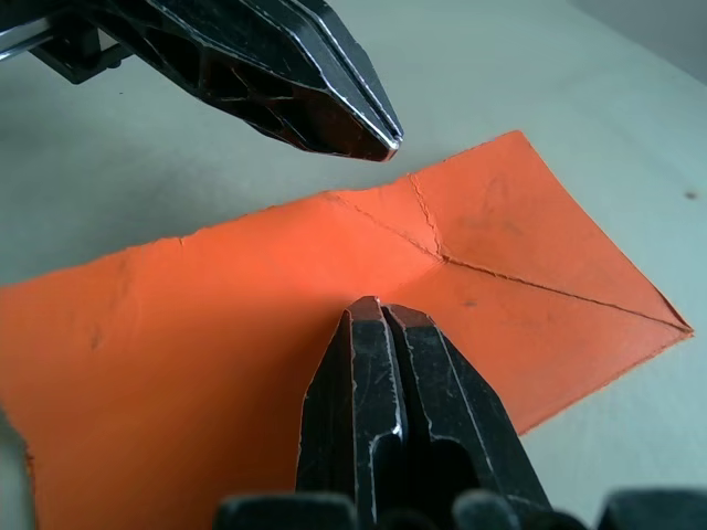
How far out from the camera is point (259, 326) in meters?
0.098

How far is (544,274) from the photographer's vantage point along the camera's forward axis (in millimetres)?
114

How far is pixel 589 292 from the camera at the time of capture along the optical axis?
0.112m

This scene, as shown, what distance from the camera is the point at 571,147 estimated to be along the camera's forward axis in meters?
0.149

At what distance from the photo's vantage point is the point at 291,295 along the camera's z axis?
10.4 centimetres

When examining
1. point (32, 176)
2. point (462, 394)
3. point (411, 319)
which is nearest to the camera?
point (462, 394)

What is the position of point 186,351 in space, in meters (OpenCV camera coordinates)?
(-0.036, 0.019, 0.092)

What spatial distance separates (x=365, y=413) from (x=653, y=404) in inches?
3.11

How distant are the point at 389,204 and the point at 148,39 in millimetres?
72

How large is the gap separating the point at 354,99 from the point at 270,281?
0.150 ft

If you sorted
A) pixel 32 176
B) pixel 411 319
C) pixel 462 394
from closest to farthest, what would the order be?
1. pixel 462 394
2. pixel 411 319
3. pixel 32 176

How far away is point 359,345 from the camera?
0.075m

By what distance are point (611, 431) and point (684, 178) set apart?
96 millimetres

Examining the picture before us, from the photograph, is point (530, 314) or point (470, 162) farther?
point (470, 162)

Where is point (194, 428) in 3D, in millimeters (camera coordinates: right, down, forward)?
(-31, 33, 85)

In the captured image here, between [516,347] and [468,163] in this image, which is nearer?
[516,347]

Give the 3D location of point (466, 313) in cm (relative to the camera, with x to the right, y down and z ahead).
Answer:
(2.8, 1.3, 10.8)

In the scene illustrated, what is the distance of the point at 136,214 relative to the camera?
0.404 feet

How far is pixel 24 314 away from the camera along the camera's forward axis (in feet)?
0.291

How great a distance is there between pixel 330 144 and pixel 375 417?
0.060m

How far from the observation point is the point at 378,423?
0.197ft

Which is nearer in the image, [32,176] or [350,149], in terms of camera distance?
[350,149]

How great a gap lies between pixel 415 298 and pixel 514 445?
0.054 metres
